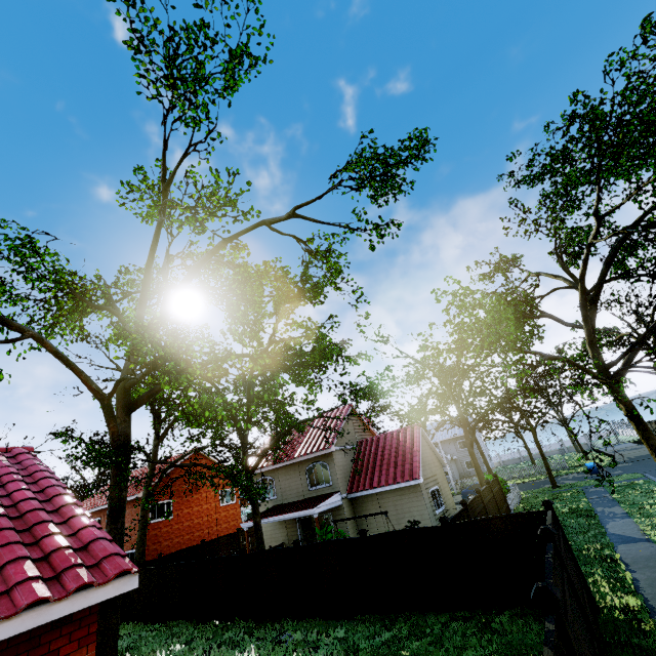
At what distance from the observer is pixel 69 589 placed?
4.74 meters

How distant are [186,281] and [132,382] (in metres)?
6.15

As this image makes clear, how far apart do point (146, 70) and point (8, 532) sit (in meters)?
15.7

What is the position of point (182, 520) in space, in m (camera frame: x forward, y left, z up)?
(28.38, 12.55, -16.63)

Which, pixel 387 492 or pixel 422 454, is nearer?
pixel 387 492

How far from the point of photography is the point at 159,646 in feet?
43.3

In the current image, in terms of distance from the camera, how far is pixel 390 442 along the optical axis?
23891 millimetres

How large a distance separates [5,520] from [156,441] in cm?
2265

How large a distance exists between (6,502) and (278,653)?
885 cm

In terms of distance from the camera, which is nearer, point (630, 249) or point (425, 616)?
point (425, 616)

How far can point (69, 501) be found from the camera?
6789 millimetres

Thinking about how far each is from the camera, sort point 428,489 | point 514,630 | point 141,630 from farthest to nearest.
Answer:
point 428,489 > point 141,630 > point 514,630

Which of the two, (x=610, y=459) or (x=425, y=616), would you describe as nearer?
(x=425, y=616)

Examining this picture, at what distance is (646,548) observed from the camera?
11.4 m

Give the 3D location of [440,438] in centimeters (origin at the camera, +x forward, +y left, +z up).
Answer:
(5331, -1824, -1791)

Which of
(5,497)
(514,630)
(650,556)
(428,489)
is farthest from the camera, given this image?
(428,489)

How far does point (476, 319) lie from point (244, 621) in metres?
15.0

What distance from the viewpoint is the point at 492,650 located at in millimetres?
7398

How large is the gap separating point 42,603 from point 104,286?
695 inches

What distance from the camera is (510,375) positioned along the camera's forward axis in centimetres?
818

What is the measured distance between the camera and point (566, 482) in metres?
28.8

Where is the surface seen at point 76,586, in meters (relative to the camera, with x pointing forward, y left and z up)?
(4.76, 3.65, -3.75)

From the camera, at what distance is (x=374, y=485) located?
829 inches
